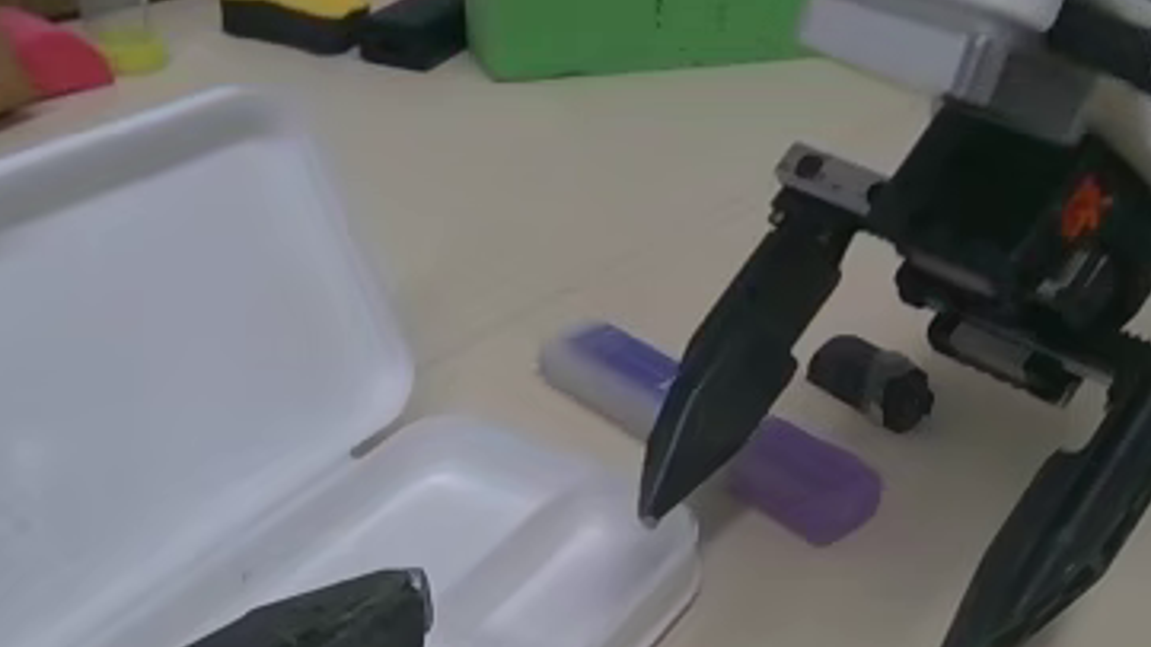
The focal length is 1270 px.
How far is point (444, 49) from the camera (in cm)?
63.1
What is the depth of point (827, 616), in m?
0.297
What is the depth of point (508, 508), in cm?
32.6
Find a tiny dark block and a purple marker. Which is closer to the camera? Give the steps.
Tiny dark block: pixel (865, 387), depth ≈ 36.6 cm
Purple marker: pixel (808, 482), depth ≈ 32.1 cm
Compare the depths: 32.1 < 36.6
Answer: purple marker
